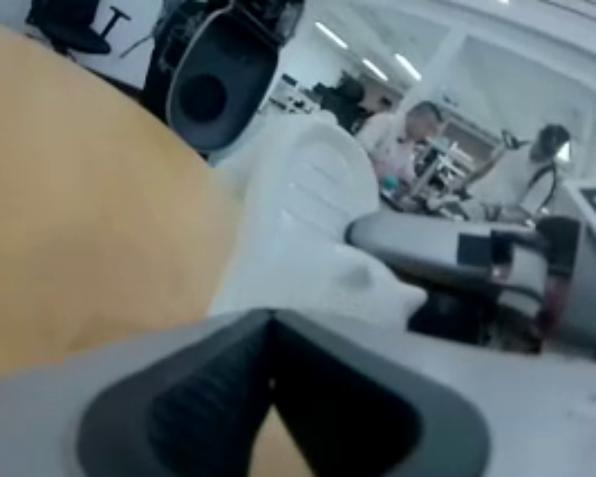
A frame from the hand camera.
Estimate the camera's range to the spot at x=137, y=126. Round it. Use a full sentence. The distance from the camera to the spot at x=137, y=126 comes out to 18 in.
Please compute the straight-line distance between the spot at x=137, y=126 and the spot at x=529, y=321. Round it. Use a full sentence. The spot at x=529, y=321 lies at a distance from the spot at x=137, y=126 of about 20 in.
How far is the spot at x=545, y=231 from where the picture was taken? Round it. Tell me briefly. The scene depth at the spot at x=545, y=231 is 7 in.
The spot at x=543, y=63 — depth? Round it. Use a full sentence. Measured from the camera, the spot at x=543, y=63 is 88 in away.
